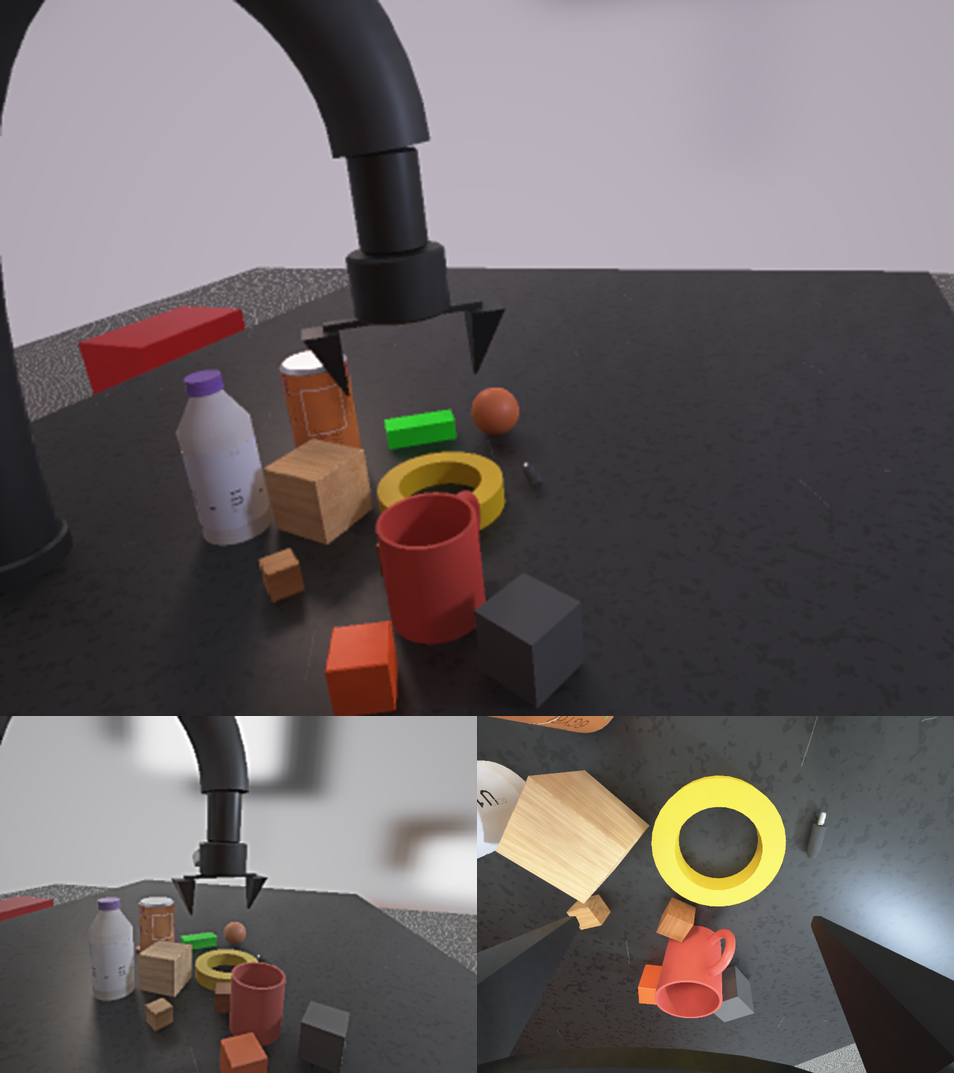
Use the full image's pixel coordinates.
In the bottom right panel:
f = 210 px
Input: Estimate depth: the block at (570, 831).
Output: 13.4 centimeters
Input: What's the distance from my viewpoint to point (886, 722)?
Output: 15.2 centimeters
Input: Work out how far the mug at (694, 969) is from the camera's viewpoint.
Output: 20.7 centimeters
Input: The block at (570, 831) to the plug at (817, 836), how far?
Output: 19.1 centimeters
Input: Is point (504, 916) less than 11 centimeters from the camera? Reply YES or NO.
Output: NO
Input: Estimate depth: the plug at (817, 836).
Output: 18.7 centimeters
